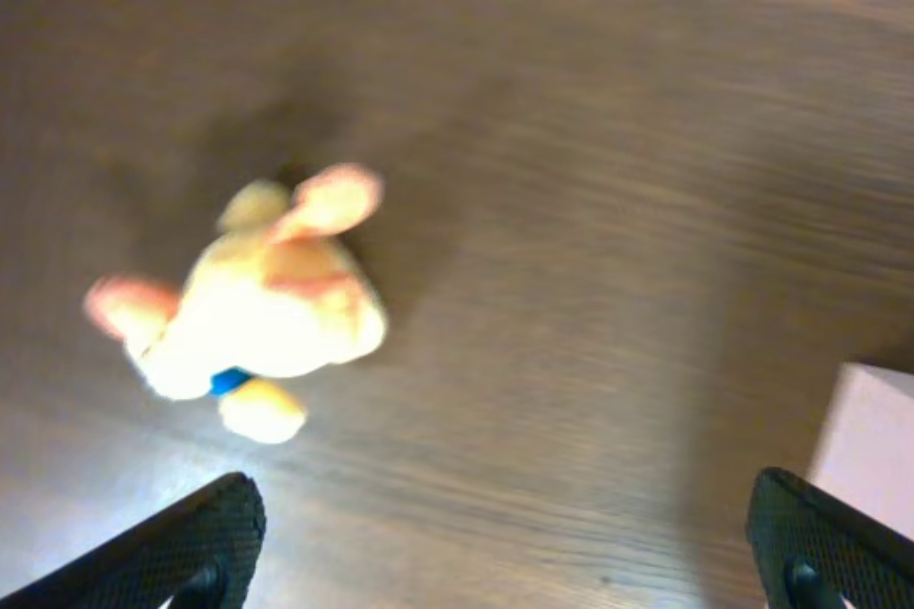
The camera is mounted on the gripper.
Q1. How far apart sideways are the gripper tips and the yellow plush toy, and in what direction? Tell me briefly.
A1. 9.2 cm to the left or so.

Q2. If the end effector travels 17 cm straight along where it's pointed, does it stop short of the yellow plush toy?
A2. No.

